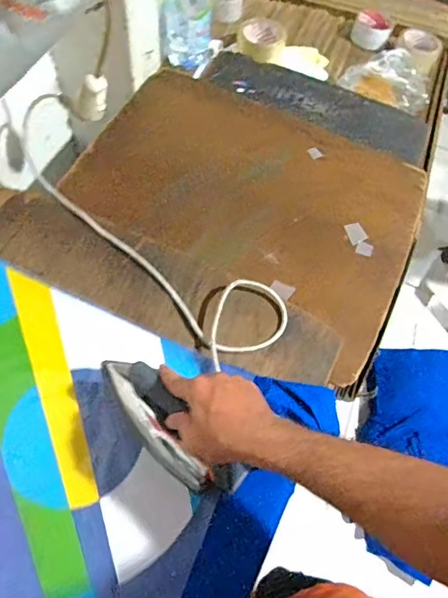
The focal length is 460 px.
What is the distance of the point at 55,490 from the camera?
21.48 inches

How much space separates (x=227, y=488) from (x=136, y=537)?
11.8 centimetres

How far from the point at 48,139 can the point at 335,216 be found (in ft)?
2.19

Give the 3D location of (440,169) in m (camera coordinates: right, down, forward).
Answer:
(0.955, -0.572, 2.022)

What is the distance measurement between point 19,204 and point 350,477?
2.135ft

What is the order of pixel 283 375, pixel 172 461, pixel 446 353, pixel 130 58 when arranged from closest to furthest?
1. pixel 172 461
2. pixel 283 375
3. pixel 130 58
4. pixel 446 353

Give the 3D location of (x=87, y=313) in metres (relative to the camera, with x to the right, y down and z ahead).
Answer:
(-0.197, 0.022, 0.662)

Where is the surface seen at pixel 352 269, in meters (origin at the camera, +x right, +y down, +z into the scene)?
(0.204, -0.047, 0.725)

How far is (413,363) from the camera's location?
1464mm

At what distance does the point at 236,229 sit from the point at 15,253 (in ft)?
1.14

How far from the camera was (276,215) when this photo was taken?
0.76m

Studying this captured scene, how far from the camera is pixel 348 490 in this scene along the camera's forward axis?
369 mm

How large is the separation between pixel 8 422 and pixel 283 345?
37.9cm

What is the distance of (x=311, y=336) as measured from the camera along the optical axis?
665mm

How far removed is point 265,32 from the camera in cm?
97.7

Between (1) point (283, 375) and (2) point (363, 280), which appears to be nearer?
(1) point (283, 375)

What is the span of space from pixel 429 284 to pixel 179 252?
1.28 m

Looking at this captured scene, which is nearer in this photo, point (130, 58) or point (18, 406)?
point (18, 406)

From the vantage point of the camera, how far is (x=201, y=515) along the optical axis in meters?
0.54

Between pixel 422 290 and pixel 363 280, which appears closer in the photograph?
pixel 363 280

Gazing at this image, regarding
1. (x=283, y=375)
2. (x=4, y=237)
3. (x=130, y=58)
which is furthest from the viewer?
(x=130, y=58)

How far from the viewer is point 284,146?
847 millimetres

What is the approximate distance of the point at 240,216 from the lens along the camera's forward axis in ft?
2.53
